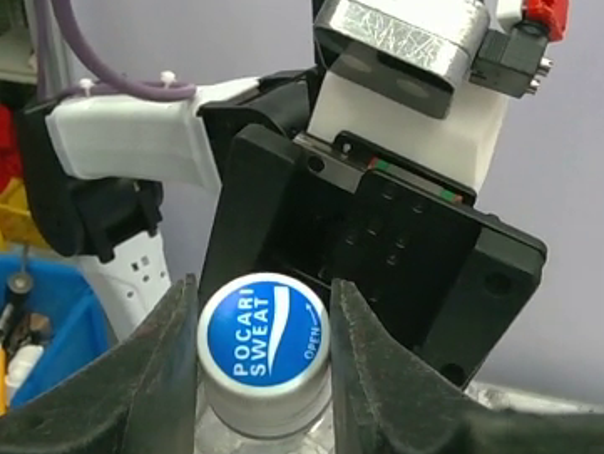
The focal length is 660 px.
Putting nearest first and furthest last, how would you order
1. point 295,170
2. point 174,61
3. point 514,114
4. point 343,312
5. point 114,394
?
point 114,394
point 343,312
point 295,170
point 514,114
point 174,61

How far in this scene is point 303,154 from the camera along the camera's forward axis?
209 mm

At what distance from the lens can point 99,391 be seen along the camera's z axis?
0.282 feet

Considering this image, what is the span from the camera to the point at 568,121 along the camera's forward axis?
0.658 m

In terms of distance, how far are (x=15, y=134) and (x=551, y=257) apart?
22.72 inches

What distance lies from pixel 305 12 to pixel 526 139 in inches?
10.34

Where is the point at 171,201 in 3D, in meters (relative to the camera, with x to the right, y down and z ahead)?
(-0.168, -0.033, 0.846)

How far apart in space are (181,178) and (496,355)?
0.594 metres

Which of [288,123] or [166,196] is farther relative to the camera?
[166,196]

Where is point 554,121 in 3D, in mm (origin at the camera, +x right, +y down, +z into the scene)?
(256, -107, 662)

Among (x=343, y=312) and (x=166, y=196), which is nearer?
(x=343, y=312)

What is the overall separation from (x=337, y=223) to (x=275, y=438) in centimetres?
8.8

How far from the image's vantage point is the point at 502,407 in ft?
2.692

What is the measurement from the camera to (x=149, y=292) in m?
0.551

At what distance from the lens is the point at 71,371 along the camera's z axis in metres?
0.771

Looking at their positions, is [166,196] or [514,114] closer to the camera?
[514,114]

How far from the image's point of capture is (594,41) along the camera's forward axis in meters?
0.608

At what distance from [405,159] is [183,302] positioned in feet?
0.352

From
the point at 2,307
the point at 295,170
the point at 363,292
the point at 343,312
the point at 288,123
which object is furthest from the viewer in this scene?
the point at 2,307

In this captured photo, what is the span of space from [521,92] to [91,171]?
14.06 inches

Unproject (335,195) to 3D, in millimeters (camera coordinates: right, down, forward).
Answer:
(11, -11, 218)

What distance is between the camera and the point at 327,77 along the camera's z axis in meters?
0.210

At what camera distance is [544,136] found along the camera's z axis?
673 mm
